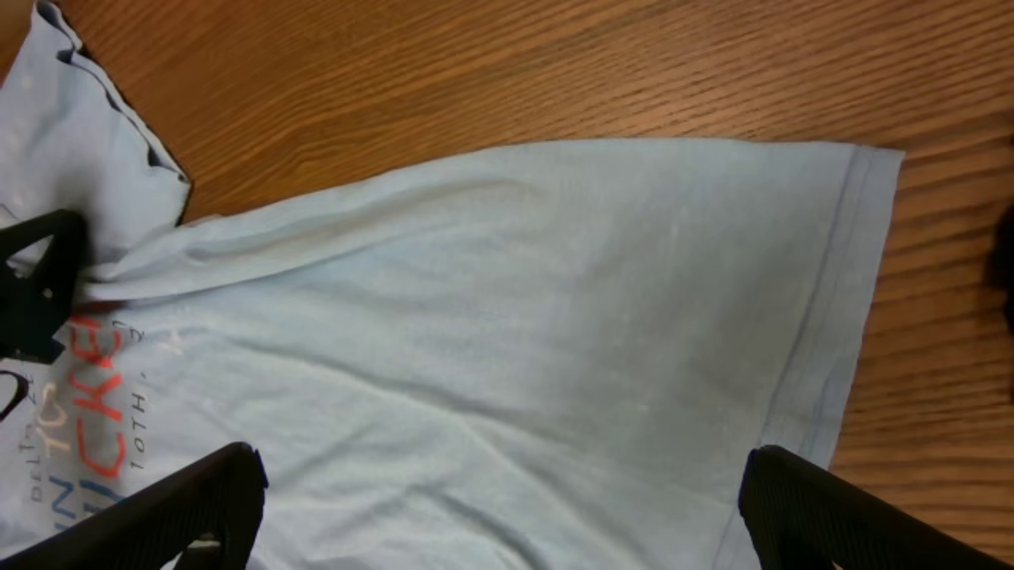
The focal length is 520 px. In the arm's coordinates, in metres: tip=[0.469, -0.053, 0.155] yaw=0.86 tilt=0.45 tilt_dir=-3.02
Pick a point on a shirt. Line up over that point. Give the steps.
Shirt: at (523, 317)
Where the gripper would land: (618, 315)
Error right in the picture ≈ -0.048 m
Error up in the picture ≈ -0.004 m
Picture right, in the arm's axes = (cos(yaw), sin(yaw)) = (cos(0.86), sin(0.86)) = (0.652, 0.758)
Picture up, in the arm's axes = (-sin(yaw), cos(yaw)) = (-0.758, 0.652)
Move = error right · picture right + error up · picture up = -0.048 · (0.652, 0.758) + (-0.004) · (-0.758, 0.652) = (-0.028, -0.039) m
New position = tip + move = (0.469, -0.053) + (-0.028, -0.039) = (0.441, -0.092) m
Length of the move = √((-0.028)² + (-0.039)²) = 0.048 m
Lined up already (within 0.02 m)? 0.048 ≥ 0.02, so no
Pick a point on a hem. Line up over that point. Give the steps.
Hem: at (838, 301)
Where the gripper would land: (618, 315)
Error right in the picture ≈ 0.090 m
Error up in the picture ≈ 0.012 m
Picture right, in the arm's axes = (cos(yaw), sin(yaw)) = (cos(0.86), sin(0.86)) = (0.652, 0.758)
Picture up, in the arm's axes = (-sin(yaw), cos(yaw)) = (-0.758, 0.652)
Move = error right · picture right + error up · picture up = 0.090 · (0.652, 0.758) + 0.012 · (-0.758, 0.652) = (0.050, 0.076) m
New position = tip + move = (0.469, -0.053) + (0.050, 0.076) = (0.519, 0.023) m
Length of the move = √(0.050² + 0.076²) = 0.091 m
Lined up already (within 0.02 m)? 0.091 ≥ 0.02, so no
